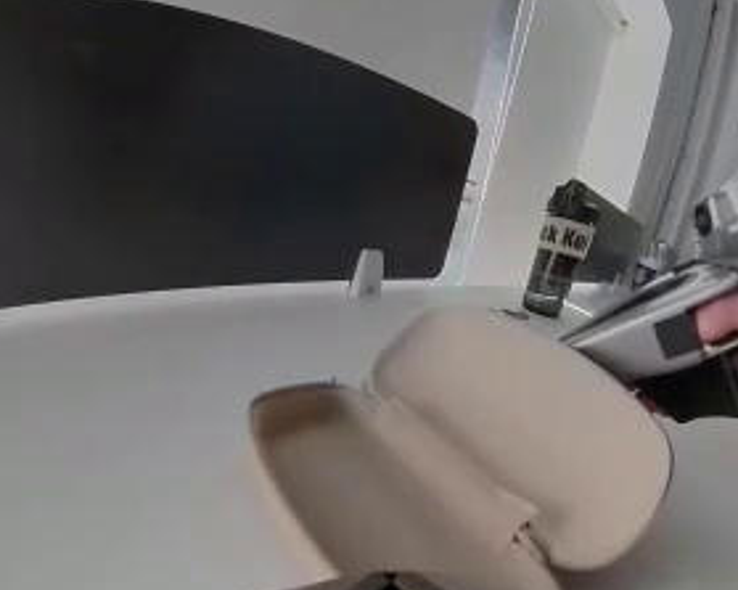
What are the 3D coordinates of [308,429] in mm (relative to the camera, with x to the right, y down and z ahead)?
(-35, 74, 211)

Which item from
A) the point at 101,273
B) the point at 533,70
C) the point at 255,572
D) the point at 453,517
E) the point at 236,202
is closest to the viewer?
the point at 255,572

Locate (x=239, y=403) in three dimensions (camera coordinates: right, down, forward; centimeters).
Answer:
(-8.2, 6.6, 23.9)

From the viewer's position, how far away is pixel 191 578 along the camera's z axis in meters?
0.120

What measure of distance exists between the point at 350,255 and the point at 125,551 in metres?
0.397

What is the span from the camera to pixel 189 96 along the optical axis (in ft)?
1.015

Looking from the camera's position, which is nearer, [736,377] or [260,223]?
[736,377]

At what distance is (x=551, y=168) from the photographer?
4.127 ft

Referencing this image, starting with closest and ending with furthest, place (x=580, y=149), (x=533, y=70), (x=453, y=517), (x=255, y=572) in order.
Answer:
(x=255, y=572) < (x=453, y=517) < (x=533, y=70) < (x=580, y=149)

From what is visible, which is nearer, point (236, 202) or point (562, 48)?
point (236, 202)

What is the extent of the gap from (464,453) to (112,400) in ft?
0.687

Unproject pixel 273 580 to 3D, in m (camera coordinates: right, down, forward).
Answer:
(-0.039, 0.109, 0.127)

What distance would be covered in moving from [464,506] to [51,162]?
359mm

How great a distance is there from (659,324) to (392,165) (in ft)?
1.221

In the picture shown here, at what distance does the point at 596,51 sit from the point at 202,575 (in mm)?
1749

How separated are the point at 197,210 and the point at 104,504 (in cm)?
26.4

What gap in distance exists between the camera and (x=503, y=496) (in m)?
0.172

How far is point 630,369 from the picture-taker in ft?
0.569

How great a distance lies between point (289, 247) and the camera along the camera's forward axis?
1.395 ft

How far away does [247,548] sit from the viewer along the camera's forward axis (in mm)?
140

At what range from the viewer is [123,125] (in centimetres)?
28.4

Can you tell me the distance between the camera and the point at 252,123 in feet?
1.158

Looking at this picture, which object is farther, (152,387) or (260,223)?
(260,223)
